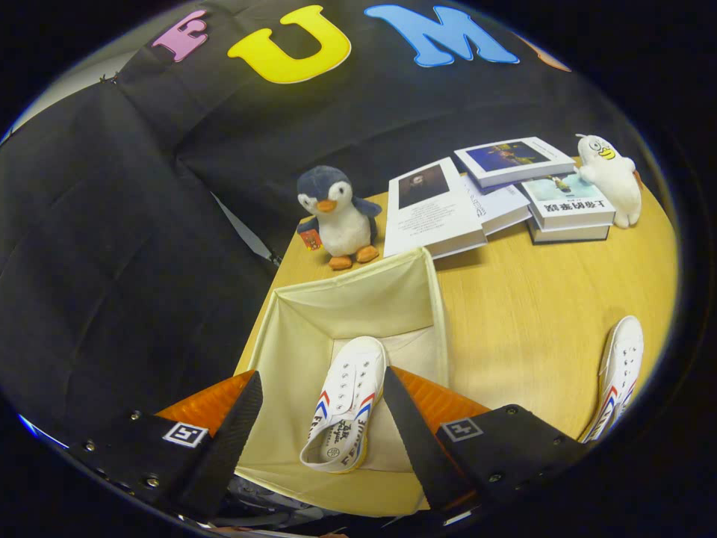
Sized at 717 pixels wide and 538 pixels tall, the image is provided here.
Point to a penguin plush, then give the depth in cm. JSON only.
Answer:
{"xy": [338, 215], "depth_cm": 44.3}

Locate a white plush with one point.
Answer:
(613, 178)

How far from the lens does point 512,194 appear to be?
347mm

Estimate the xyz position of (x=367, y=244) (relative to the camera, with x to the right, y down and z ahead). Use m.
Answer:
(0.019, -0.057, 0.503)

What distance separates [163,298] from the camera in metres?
0.65

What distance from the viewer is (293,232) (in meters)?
0.96

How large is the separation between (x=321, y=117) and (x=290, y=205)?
1.298ft

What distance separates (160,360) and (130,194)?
68.7cm

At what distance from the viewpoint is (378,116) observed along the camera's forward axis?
1.813 feet

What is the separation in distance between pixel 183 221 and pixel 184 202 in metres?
0.09

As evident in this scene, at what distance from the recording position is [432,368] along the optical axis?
0.980 ft

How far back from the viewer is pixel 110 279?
0.47 meters

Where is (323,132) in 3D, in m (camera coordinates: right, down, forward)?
(-0.084, -0.460, 0.612)

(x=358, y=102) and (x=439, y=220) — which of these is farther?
(x=358, y=102)

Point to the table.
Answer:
[531, 314]

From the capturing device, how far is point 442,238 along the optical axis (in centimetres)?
33.5

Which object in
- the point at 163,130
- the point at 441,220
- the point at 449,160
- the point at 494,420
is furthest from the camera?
the point at 163,130

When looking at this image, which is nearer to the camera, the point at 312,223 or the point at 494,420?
the point at 494,420

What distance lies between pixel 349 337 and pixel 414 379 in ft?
0.82

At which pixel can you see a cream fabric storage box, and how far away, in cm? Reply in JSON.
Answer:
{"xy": [419, 291], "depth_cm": 26.6}

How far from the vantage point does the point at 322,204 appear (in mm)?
408
